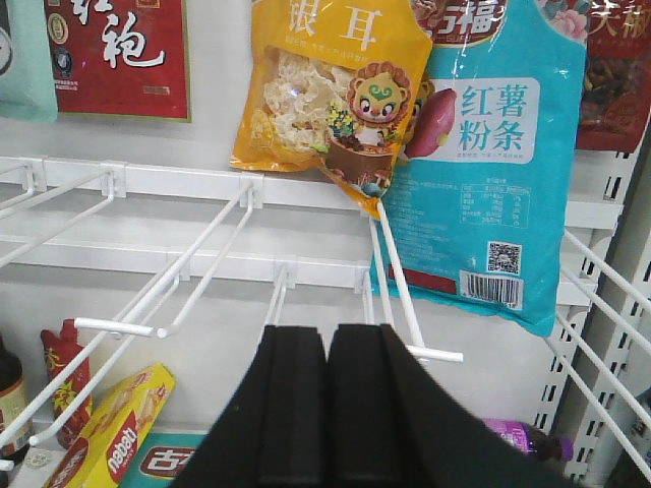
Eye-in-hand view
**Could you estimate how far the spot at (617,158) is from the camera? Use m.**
Roughly 0.553 m from the viewpoint.

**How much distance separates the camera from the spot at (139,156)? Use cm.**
About 55.5 cm.

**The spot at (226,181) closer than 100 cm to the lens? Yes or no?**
Yes

